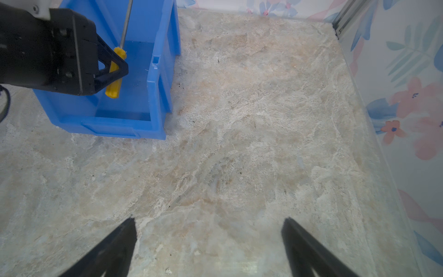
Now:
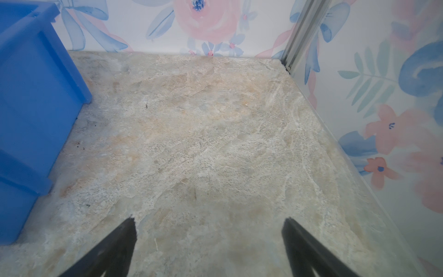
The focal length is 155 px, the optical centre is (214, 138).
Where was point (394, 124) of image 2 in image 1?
[417, 94]
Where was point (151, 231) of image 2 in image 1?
[230, 140]
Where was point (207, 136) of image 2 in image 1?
[263, 88]
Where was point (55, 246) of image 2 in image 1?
[182, 138]
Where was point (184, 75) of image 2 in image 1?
[245, 36]
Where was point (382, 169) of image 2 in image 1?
[395, 129]
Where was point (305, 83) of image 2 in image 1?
[351, 50]
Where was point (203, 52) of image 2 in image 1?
[259, 12]
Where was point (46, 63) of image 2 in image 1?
[170, 25]
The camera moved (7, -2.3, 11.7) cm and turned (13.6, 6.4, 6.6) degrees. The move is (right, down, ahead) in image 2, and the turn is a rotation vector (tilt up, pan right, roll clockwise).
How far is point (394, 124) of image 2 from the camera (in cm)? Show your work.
Same point in image 1: (417, 94)
Lens distortion: small
Corrected for the turn = (417, 94) rotated by (-13.6, -6.4, -6.6) degrees = (365, 117)
Disparity in x = 365 - 394 = -29 px
Pixels from centre = 365 - 214 = 151 px
Depth = (focal length * move right - pixels from centre * move ahead) / disparity = (155 * 7 - 151 * 11.7) / (-29) = (1085 - 1766.7) / (-29) = -681.7 / (-29) = 23.5 cm
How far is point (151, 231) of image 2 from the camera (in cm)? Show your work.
Same point in image 1: (230, 140)
Lens distortion: small, but non-square pixels can throw off triangulation
Estimated depth ≈ 16.7 cm
